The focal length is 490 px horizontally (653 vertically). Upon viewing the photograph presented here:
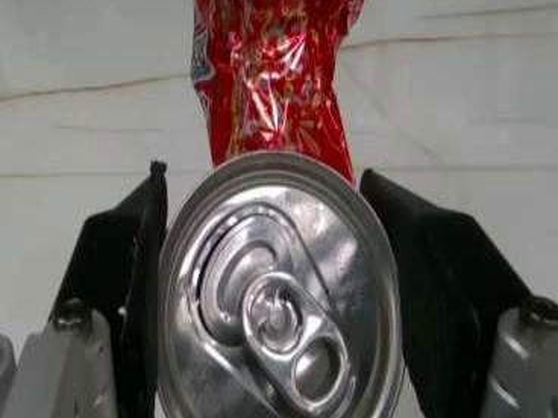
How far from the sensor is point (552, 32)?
344 millimetres

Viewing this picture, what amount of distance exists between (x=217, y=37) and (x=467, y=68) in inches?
9.08

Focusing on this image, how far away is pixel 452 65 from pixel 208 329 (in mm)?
269

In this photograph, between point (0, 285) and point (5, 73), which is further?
point (5, 73)

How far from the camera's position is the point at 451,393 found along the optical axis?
0.328ft

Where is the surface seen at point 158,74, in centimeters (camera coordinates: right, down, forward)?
(-9.7, -8.1, 38.6)

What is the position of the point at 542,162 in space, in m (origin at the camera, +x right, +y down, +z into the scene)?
(0.132, -0.018, 0.270)

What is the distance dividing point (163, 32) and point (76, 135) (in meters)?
0.124

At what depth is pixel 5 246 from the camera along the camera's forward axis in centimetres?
28.2

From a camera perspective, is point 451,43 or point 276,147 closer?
point 276,147

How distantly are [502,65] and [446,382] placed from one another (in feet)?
0.877

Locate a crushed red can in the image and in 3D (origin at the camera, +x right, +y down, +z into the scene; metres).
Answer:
[272, 96], at (-0.003, -0.025, 0.146)

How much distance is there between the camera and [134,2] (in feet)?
1.601

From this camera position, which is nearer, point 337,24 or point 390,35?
point 337,24

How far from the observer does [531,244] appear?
238mm

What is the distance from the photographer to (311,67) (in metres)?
0.149

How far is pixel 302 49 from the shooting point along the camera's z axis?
5.87 inches

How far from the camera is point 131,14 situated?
18.53 inches
